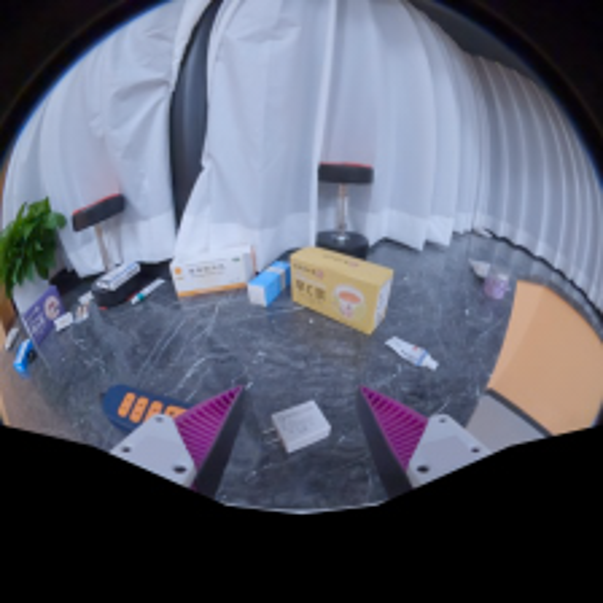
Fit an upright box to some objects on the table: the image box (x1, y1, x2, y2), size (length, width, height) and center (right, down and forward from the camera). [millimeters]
white power adapter: [272, 401, 331, 452], [53, 44, 28], [-2, 141, 233] mm

